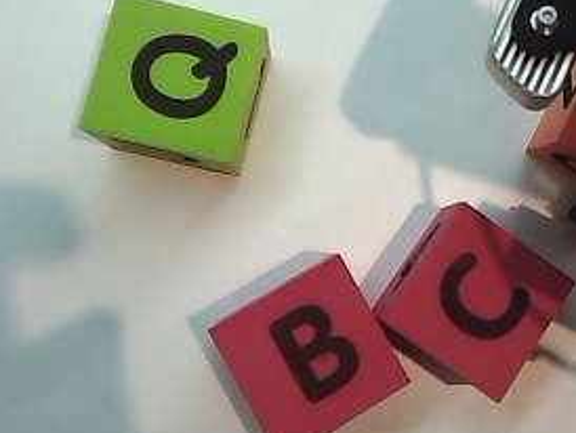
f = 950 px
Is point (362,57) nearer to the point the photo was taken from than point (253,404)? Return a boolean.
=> False
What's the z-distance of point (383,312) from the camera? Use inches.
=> 13.0 in.
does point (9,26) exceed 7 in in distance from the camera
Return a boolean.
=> True
